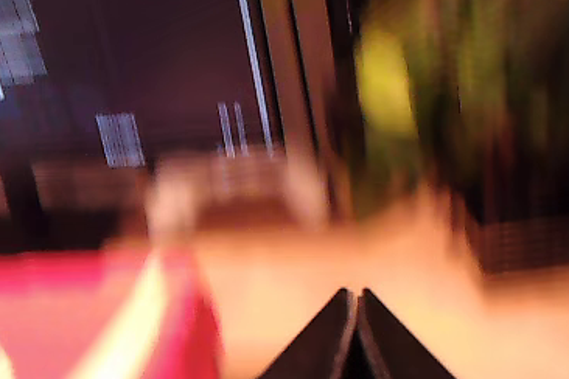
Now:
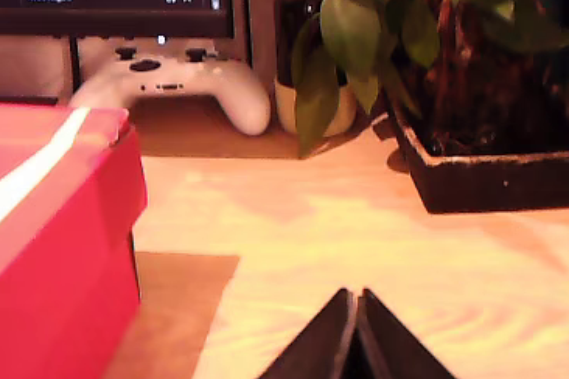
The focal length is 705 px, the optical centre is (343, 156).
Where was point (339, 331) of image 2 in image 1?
on the gripper
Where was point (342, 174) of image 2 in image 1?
[401, 251]
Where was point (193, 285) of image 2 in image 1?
out of view
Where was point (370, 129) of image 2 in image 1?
[425, 193]
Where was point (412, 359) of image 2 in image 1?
on the gripper
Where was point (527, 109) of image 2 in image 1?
out of view
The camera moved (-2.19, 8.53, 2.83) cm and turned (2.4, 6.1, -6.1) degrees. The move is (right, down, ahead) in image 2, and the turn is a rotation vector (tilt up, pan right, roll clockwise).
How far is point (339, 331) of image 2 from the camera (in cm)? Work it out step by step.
In image 1: it moves with the camera, so can't triangulate
Estimated depth ≈ 11.0 cm
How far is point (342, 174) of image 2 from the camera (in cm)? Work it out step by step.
In image 1: (401, 251)
Lens distortion: small
With the camera's turn undone = (401, 251) rotated by (-2.4, -6.1, 6.1) degrees = (314, 283)
Parallax in y = 283 − 174 = 109 px
Pixels from centre = 283 − 156 = 127 px
Depth = (focal length × move down − pixels from centre × move ahead) / parallax = (705 × 8.53 − 127 × 2.83) / 109 = (6013.65 − 359.41) / 109 = 5654.24 / 109 = 51.9 cm
